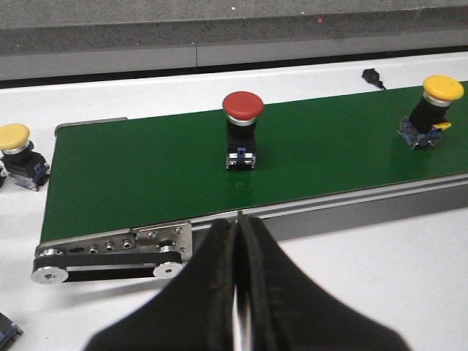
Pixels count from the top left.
**Question:** A list of the two items meant to run from right to left was accidentally written left to right. Which item heads that mistaken list, the yellow button located at x=441, y=87 or the red button located at x=243, y=105?
Options: the yellow button | the red button
**Answer:** the red button

**Question:** Trimming the picture from its left side, which would disappear sooner: the red button located at x=243, y=105 or the yellow button located at x=441, y=87?
Options: the yellow button | the red button
**Answer:** the red button

